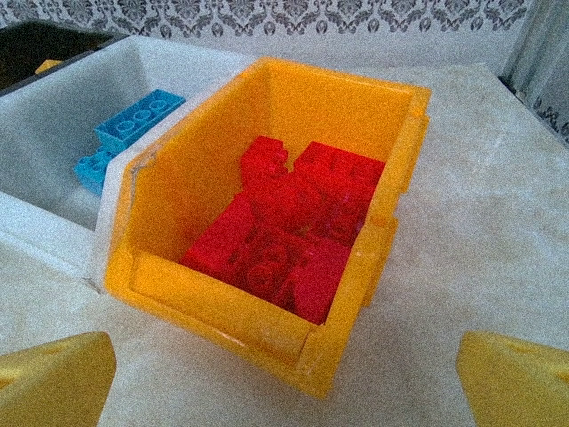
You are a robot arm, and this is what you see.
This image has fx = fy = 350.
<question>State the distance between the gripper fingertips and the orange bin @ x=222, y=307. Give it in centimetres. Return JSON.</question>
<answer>{"estimate_cm": 6.9}</answer>
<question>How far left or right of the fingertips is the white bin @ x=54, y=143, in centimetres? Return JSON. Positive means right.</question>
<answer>{"right_cm": -16.1}</answer>
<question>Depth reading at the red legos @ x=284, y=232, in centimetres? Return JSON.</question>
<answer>{"estimate_cm": 21.6}</answer>
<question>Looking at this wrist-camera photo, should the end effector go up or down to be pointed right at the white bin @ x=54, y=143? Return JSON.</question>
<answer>{"estimate": "up"}</answer>
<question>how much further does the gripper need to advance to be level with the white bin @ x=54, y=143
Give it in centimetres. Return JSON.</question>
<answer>{"estimate_cm": 17.2}</answer>
